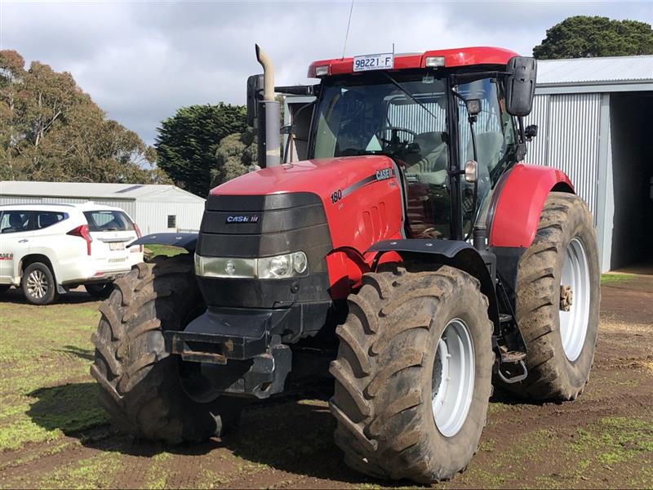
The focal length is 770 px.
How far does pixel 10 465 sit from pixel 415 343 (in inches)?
103

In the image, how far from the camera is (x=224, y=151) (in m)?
44.4

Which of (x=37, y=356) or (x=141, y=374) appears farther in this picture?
(x=37, y=356)

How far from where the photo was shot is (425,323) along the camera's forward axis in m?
4.12

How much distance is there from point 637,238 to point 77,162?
3468 centimetres

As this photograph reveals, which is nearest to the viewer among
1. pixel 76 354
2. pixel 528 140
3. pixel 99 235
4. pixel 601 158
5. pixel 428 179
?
pixel 428 179

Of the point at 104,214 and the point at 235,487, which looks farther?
the point at 104,214

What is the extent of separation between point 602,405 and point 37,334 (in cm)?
680

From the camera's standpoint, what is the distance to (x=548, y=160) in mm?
19328

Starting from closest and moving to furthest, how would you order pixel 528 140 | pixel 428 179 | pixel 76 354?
pixel 428 179, pixel 528 140, pixel 76 354

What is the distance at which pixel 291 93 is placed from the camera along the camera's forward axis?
625 cm

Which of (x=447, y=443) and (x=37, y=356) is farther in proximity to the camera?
(x=37, y=356)

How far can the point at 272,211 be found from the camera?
4.42m

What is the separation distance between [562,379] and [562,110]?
46.3 ft

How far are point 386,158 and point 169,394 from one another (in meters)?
2.18

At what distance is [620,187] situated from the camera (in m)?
20.7

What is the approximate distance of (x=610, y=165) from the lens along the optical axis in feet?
62.1

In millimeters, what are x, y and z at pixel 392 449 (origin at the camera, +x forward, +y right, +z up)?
(4023, 345, -1074)

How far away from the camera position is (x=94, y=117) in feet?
155

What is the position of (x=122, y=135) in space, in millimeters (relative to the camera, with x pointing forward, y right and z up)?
(46062, -12297, 6602)

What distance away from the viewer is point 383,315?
418 cm

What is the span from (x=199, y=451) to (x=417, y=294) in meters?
1.83

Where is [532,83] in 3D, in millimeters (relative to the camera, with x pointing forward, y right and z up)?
(5332, 1435, 1122)
